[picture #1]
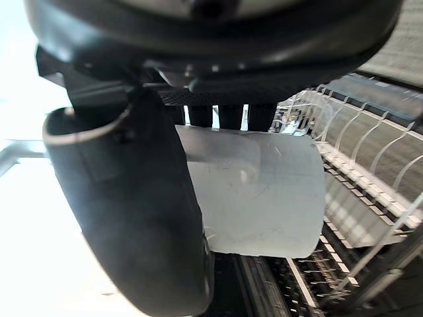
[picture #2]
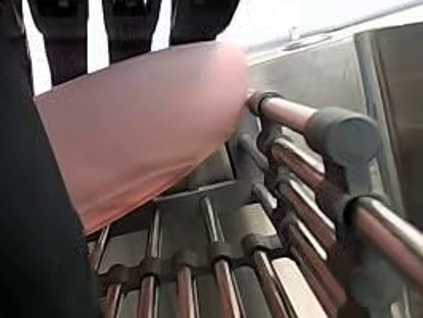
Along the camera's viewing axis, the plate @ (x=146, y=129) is 0.119 metres out.
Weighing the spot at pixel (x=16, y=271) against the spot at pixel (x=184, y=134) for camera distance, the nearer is the spot at pixel (x=16, y=271).
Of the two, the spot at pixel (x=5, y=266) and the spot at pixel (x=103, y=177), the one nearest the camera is the spot at pixel (x=5, y=266).
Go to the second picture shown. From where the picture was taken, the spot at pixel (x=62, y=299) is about 0.067 metres away.
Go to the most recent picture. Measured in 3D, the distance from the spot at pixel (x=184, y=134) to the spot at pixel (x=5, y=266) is 0.071 metres.
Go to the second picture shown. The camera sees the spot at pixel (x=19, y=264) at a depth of 0.060 metres.
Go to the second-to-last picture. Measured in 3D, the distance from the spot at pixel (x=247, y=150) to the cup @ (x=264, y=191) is 0.020 metres.
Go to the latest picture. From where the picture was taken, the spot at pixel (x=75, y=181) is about 0.116 metres away.
